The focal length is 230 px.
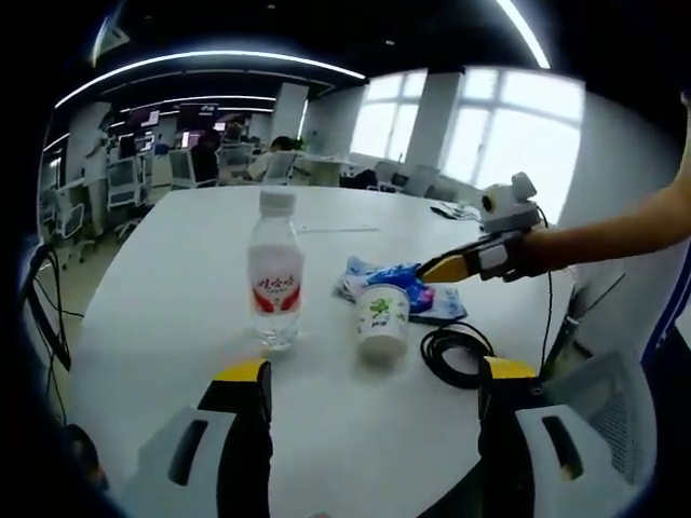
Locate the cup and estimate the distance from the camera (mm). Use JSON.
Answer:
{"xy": [382, 321], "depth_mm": 250}

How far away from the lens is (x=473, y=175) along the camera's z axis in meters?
2.418

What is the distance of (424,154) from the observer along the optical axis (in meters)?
2.894

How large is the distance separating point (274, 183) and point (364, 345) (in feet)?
7.423

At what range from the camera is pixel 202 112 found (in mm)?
1916

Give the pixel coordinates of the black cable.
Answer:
(454, 354)

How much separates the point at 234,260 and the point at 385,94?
4.406 metres

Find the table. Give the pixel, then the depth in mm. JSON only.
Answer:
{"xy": [184, 291], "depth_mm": 271}

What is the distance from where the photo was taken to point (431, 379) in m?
0.252

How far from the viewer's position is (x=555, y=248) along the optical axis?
22.2 cm

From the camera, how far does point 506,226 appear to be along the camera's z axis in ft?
0.814

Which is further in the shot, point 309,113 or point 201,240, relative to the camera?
point 309,113

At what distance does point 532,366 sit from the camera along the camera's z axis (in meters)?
0.288

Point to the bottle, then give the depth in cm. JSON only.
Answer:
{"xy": [274, 272], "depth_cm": 19.0}

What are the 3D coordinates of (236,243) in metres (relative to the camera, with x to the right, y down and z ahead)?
(-0.288, -0.051, 0.441)

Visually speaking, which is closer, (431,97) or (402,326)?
(402,326)

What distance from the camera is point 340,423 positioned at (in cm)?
18.2

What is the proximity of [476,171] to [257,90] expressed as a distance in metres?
5.638

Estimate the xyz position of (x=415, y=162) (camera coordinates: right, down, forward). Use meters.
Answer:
(0.690, -1.532, 3.066)

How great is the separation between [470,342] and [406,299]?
130 millimetres

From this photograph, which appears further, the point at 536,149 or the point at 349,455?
the point at 536,149
